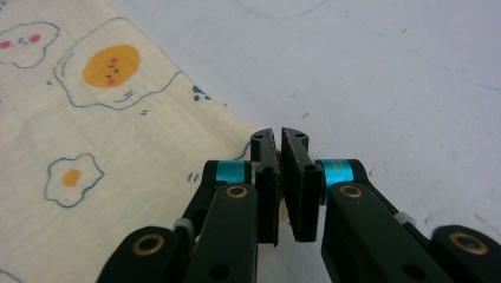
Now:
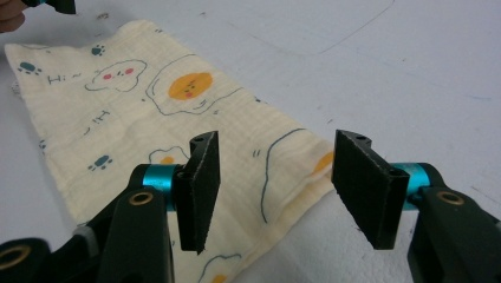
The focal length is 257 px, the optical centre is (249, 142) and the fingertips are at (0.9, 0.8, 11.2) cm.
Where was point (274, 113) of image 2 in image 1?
[222, 116]
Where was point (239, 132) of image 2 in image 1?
[171, 143]
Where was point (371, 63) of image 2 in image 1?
[363, 32]
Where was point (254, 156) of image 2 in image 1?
[190, 180]
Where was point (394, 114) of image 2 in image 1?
[387, 108]
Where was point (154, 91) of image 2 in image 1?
[64, 70]
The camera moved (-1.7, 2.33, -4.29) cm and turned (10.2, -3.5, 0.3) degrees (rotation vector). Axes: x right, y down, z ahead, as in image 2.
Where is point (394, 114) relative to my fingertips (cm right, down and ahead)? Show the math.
Same point in image 1: (387, 108)
Lens distortion: small
Without the rotation = (387, 108) rotated by (-10.2, 3.5, -0.3) degrees = (407, 153)
Disparity in y = 153 - 114 = 39 px
Pixels from centre = 153 - 142 = 11 px
Depth = (focal length · move down - pixels from centre · move ahead) / disparity = (257 · 2.33 - 11 · (-4.29)) / 39 = (598.81 - (-47.19)) / 39 = 646 / 39 = 16.6 cm
Right of the camera = (x - centre x) · depth / focal length = (394 - 249) · 16.6 / 257 = 9.4 cm
Down from the camera = (y - centre y) · depth / focal length = (114 - 142) · 16.6 / 257 = -1.8 cm
Offset = (right, down, depth) - fingertips = (9.4, -1.8, 16.6) - (0.9, 0.8, 11.2) = (8.5, -2.6, 5.4) cm
Between the fingers? no
